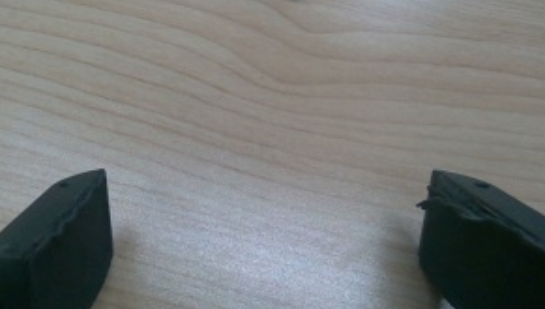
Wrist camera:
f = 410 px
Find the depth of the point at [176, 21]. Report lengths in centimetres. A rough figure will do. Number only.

14

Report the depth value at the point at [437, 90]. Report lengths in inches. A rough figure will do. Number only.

5

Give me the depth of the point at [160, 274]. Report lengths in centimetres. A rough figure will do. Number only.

10

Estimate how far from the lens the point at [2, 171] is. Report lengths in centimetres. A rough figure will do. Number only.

11

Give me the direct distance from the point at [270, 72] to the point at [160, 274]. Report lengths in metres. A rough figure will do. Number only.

0.07

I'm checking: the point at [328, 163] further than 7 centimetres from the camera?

Yes

